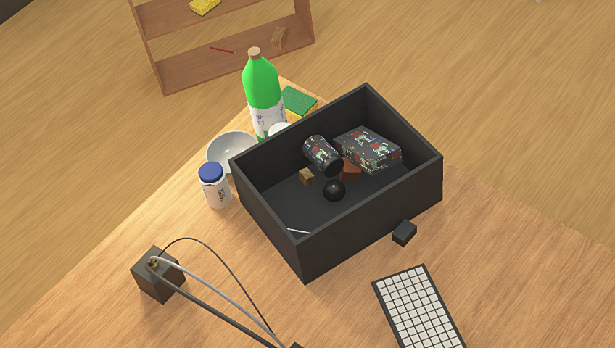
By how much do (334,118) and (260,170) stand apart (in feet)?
0.73

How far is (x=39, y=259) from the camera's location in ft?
9.82

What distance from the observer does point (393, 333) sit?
1.83 metres

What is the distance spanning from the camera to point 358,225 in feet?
6.21

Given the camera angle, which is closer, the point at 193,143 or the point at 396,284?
the point at 396,284

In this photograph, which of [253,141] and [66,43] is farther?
[66,43]

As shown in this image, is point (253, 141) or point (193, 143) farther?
point (193, 143)

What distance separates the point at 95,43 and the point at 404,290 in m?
2.29

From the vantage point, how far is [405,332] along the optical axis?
5.958 feet

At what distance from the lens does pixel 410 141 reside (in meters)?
2.00

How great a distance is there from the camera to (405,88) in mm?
3299

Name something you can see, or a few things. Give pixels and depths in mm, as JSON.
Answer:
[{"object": "ball", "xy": [333, 191], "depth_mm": 2027}, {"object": "box", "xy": [368, 150], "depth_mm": 1985}]

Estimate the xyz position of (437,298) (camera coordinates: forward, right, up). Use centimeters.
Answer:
(185.8, 28.7, -27.5)

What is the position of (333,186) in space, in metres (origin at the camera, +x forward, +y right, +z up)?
(2.029, 0.062, -0.031)

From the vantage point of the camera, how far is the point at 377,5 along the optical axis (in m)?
3.61

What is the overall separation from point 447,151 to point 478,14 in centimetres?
74.8

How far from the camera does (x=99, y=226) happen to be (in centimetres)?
305.5

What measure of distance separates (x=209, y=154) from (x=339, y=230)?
0.48m
